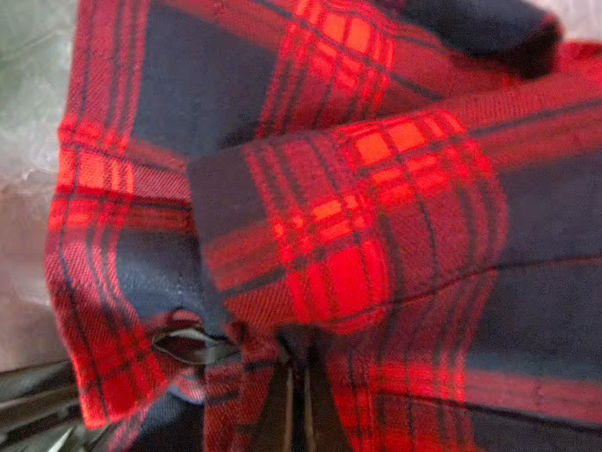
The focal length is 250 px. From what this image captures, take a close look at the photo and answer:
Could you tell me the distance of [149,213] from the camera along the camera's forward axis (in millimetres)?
99

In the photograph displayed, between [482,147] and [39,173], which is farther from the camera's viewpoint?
[39,173]

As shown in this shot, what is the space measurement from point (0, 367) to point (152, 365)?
0.092 metres

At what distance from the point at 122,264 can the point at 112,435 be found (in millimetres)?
72

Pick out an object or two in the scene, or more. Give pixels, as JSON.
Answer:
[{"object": "plaid skirt", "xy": [366, 234]}]

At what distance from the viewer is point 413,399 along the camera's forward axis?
9.9cm

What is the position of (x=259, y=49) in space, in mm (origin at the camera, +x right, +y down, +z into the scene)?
(-15, -60, 90)

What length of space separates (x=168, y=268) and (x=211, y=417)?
55 mm

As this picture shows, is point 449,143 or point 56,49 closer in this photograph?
point 449,143

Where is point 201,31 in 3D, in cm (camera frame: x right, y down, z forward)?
(-3.5, -6.4, 8.7)

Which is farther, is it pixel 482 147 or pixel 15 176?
pixel 15 176

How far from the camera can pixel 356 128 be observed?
8.8 cm

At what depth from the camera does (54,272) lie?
89 millimetres

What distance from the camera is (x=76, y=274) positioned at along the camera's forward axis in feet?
0.297

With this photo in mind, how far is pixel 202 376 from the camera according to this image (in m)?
0.107

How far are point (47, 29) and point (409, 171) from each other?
179mm

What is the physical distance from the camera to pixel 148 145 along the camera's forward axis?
9.3 centimetres

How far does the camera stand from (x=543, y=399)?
0.095 meters
